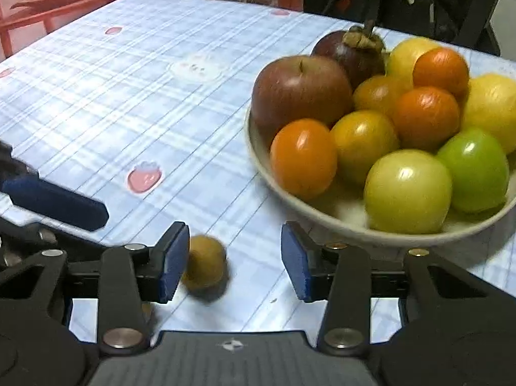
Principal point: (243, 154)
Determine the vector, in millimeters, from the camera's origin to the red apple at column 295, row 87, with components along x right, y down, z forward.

[35, -29, 209]

